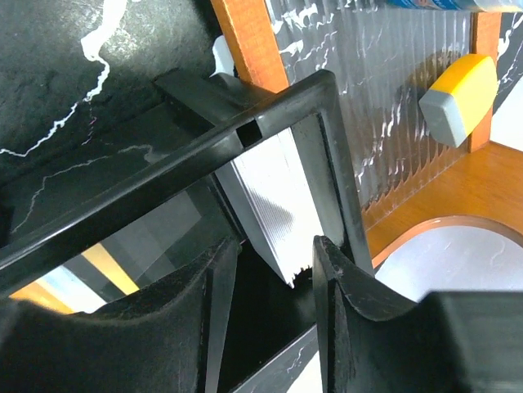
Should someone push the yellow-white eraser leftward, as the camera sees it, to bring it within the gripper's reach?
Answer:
yes
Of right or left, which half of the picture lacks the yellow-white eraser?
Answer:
left
